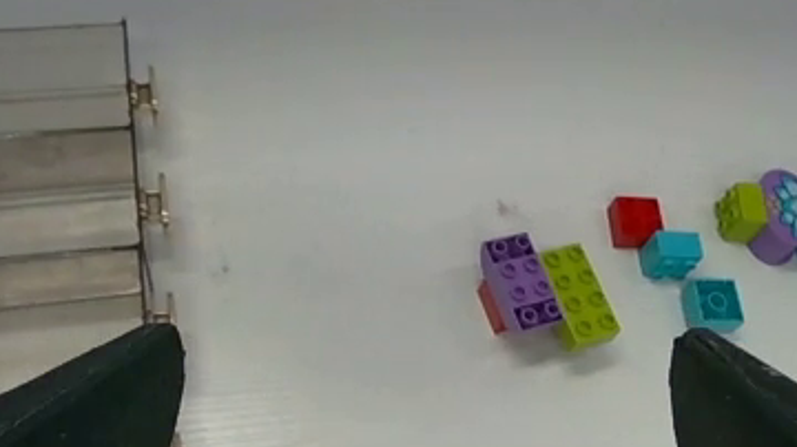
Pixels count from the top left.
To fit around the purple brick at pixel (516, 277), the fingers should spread four centimetres.
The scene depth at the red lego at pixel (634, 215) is fifty-nine centimetres.
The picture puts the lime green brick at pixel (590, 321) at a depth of fifty-two centimetres.
